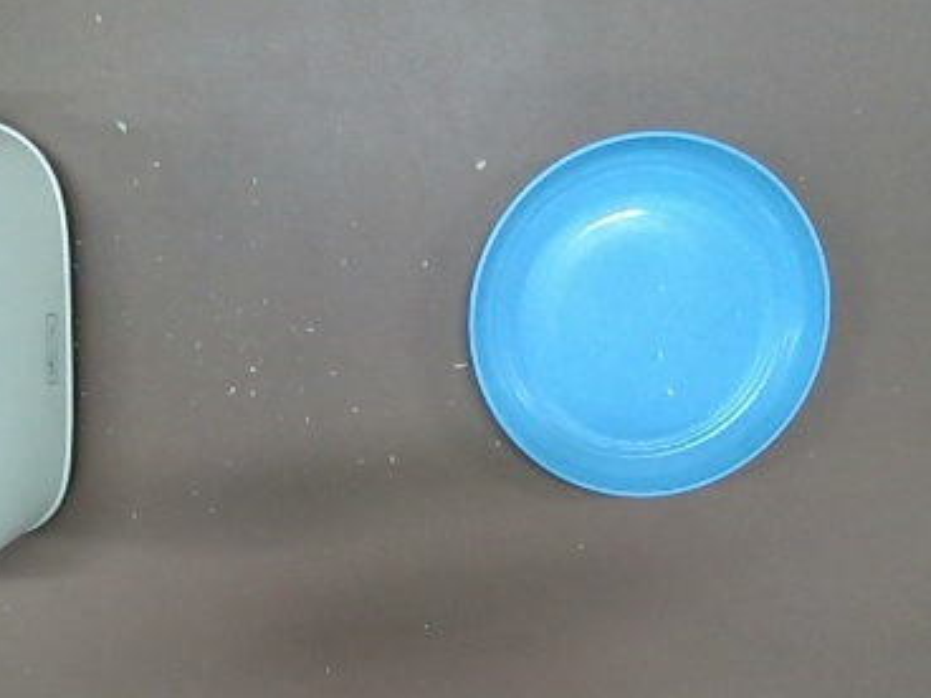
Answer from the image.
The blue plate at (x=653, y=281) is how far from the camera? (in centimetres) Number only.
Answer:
54.9
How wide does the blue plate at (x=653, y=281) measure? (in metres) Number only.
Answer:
0.197
